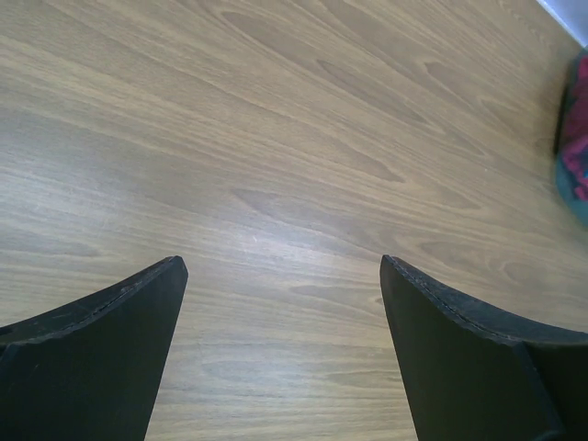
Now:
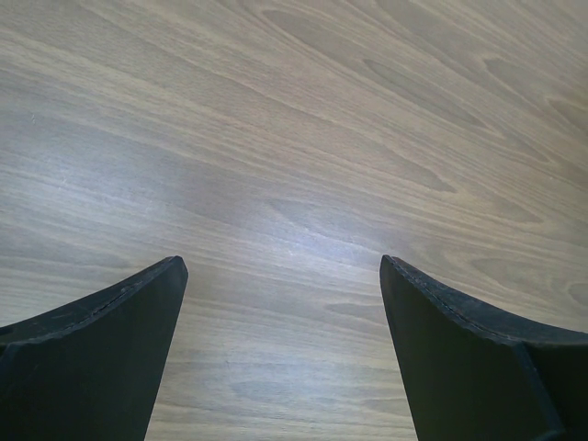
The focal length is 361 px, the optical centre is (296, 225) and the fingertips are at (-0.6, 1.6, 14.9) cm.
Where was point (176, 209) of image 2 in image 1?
[144, 198]
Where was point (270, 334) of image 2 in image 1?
[238, 316]
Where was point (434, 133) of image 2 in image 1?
[382, 129]
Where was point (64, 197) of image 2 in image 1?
[30, 188]
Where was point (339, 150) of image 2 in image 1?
[297, 143]
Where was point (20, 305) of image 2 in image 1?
out of view
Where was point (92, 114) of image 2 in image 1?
[56, 107]
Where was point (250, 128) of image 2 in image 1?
[213, 122]
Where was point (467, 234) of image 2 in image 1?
[415, 220]
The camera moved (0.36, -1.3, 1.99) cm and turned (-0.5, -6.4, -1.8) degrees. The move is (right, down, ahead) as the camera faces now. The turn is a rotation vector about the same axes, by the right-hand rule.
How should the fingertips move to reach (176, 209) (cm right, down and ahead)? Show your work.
Same point in image 1: (144, 198)
Lens distortion: small
With the camera's turn undone = (144, 198) rotated by (0.5, 6.4, 1.8) degrees = (190, 192)
Disparity in y = 192 - 209 = -17 px
Pixels from centre = 192 - 225 = -33 px
Depth = (focal length * move down - pixels from centre * move ahead) / disparity = (361 * (-1.3) - (-33) * 1.99) / (-17) = (-469.3 - (-65.67)) / (-17) = -403.63 / (-17) = 23.7 cm
Right of the camera = (x - centre x) * depth / focal length = (176 - 296) * 23.7 / 361 = -7.9 cm
Down from the camera = (y - centre y) * depth / focal length = (209 - 225) * 23.7 / 361 = -1.1 cm
Offset = (right, down, depth) - fingertips = (-7.9, -1.1, 23.7) - (-0.6, 1.6, 14.9) = (-7.3, -2.7, 8.8) cm
Between the fingers? no
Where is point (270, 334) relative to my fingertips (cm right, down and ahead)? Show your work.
Same point in image 1: (238, 316)
Lens distortion: small
With the camera's turn undone = (238, 316) rotated by (0.5, 6.4, 1.8) degrees = (276, 310)
Disparity in y = 310 - 334 = -24 px
Pixels from centre = 310 - 225 = 85 px
Depth = (focal length * move down - pixels from centre * move ahead) / disparity = (361 * (-1.3) - 85 * 1.99) / (-24) = (-469.3 - 169.15) / (-24) = -638.45 / (-24) = 26.6 cm
Right of the camera = (x - centre x) * depth / focal length = (270 - 296) * 26.6 / 361 = -1.9 cm
Down from the camera = (y - centre y) * depth / focal length = (334 - 225) * 26.6 / 361 = 8.0 cm
Offset = (right, down, depth) - fingertips = (-1.9, 8.0, 26.6) - (-0.6, 1.6, 14.9) = (-1.3, 6.4, 11.7) cm
Between the fingers? no
